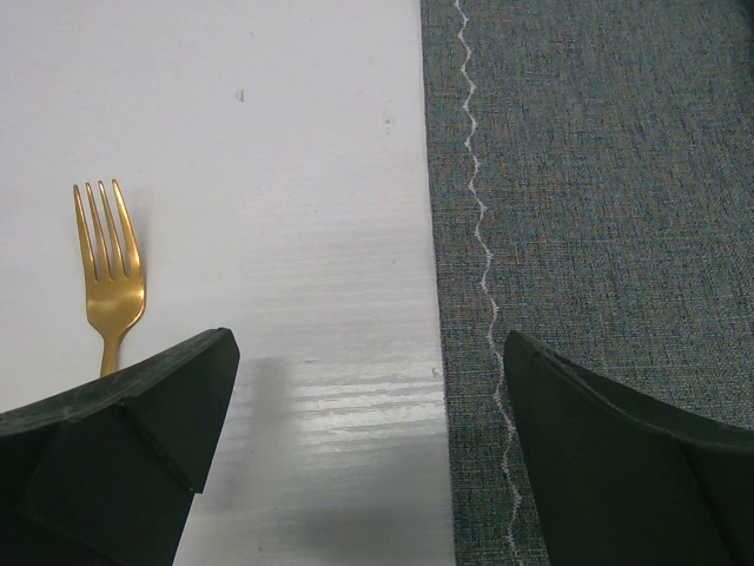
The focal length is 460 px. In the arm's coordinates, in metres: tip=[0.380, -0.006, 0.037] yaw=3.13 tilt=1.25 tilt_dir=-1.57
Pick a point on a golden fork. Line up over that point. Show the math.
Golden fork: pixel (116, 291)
Spot straight below the gripper: (373, 358)
Gap right in the image ≈ -0.105 m
Gap up in the image ≈ 0.026 m
Image right, in the arm's axes = (cos(yaw), sin(yaw)) = (cos(3.13), sin(3.13)) = (-1.000, 0.012)
Image up, in the arm's axes = (-sin(yaw), cos(yaw)) = (-0.012, -1.000)
Move = gap right × image right + gap up × image up = -0.105 × (-1.000, 0.012) + 0.026 × (-0.012, -1.000) = (0.105, -0.027) m
Goal = tip + move = (0.380, -0.006) + (0.105, -0.027) = (0.485, -0.033) m
Distance to move = √(0.105² + (-0.027)²) = 0.108 m
Lined up to begin with (within 0.02 m)? 0.108 ≥ 0.02, so no
